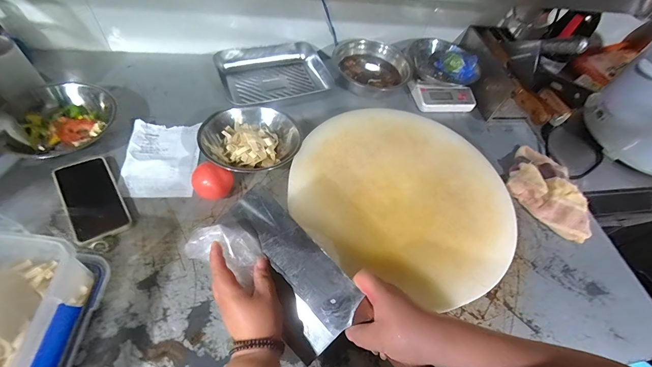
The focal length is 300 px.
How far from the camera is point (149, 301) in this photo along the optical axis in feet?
1.459

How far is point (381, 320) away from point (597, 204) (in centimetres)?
92.3

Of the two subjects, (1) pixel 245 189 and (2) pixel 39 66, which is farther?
(2) pixel 39 66

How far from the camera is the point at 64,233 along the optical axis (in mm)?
482

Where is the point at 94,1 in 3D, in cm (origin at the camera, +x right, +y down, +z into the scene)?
(-50.4, -39.5, 65.4)

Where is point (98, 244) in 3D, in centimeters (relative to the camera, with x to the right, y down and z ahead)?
(-35.6, 9.6, 47.1)

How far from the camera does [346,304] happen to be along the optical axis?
13.69 inches

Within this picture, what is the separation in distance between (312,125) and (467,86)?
42.7cm

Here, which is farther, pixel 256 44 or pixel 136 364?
pixel 256 44

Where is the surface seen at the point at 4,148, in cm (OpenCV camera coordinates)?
(-53.9, -5.9, 50.5)

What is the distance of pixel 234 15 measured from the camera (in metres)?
0.728

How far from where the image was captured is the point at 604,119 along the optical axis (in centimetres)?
74.2

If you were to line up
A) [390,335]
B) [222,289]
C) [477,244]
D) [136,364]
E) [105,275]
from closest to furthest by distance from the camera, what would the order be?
[390,335], [222,289], [136,364], [105,275], [477,244]

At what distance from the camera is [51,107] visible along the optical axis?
1.845ft

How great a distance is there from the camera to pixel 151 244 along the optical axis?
19.31 inches

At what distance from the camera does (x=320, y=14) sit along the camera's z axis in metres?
0.740

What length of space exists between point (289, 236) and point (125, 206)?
0.332 meters

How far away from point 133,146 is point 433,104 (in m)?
0.685

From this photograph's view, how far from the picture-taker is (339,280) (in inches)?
14.04

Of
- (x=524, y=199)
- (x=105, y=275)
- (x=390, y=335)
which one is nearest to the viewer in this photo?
(x=390, y=335)

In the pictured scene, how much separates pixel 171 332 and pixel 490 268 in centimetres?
49.5

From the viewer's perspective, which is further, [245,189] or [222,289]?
[245,189]

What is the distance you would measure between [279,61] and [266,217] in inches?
21.38
